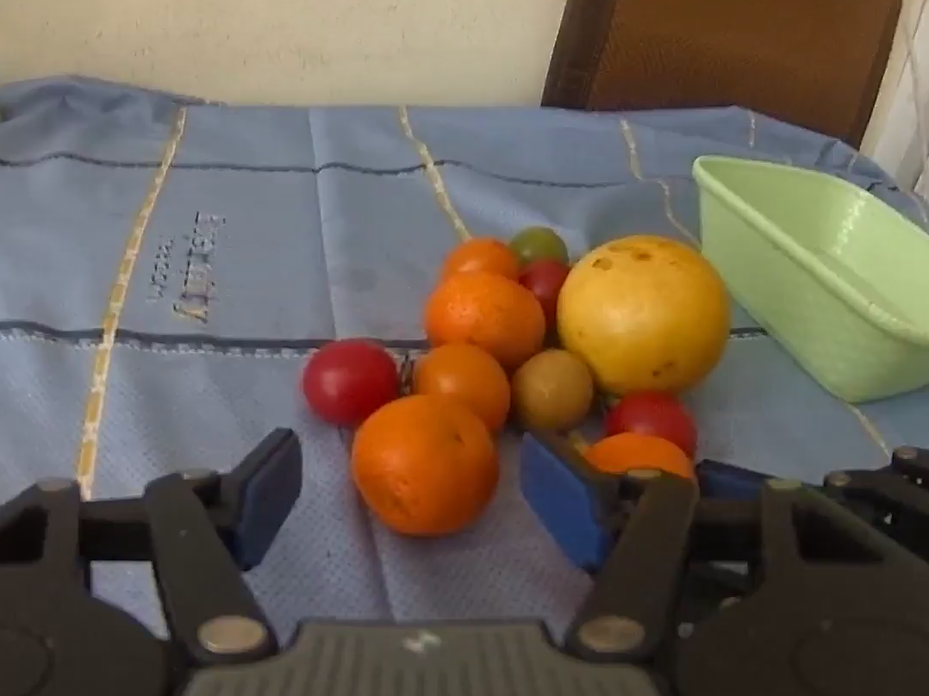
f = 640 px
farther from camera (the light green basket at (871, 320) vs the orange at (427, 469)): The light green basket
